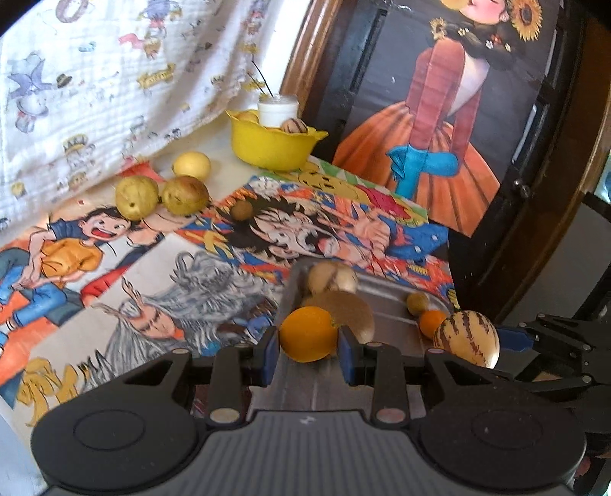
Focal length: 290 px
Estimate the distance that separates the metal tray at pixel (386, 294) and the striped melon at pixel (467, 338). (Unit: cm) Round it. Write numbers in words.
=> Fifteen centimetres.
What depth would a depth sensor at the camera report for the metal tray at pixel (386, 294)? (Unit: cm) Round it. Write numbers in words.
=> Thirty-two centimetres.
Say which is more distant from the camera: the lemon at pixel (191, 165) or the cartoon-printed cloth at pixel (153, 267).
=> The lemon.
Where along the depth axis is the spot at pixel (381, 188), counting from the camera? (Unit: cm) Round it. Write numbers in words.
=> Sixty-eight centimetres.
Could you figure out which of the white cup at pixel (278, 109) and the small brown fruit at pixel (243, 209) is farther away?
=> The white cup.
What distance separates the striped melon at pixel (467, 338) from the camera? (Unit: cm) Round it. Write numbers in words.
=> Seventeen centimetres.
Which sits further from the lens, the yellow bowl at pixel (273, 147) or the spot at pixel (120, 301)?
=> The yellow bowl at pixel (273, 147).
